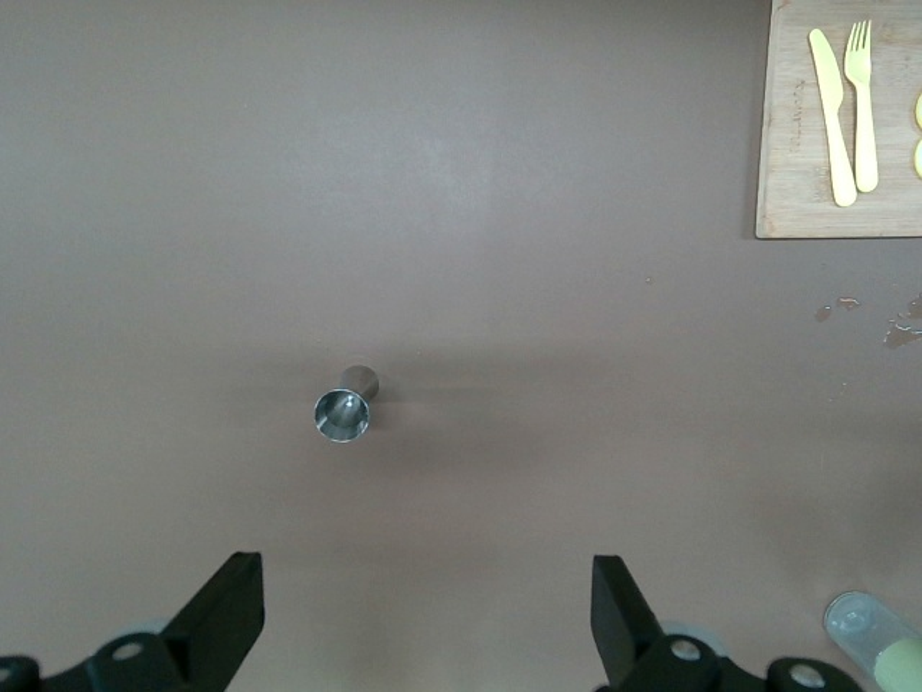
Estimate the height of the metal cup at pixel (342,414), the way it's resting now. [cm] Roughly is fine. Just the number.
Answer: 11
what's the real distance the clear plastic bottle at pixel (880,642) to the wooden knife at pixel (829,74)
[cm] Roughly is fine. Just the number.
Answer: 61
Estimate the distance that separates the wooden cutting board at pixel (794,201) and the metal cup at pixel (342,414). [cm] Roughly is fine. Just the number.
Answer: 49
